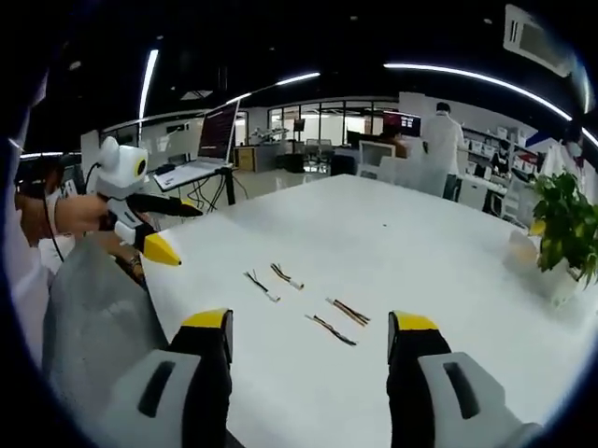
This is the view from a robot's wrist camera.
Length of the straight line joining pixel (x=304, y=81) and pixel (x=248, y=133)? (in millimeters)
2281 mm.
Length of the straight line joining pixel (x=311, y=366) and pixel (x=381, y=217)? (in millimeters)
531 mm.
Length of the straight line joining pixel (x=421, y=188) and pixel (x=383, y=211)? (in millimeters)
581 mm.
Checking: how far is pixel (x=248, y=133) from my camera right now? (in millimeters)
5201 mm.
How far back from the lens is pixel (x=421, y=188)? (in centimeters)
103.5 cm.
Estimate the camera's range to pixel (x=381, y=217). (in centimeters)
62.6 cm.
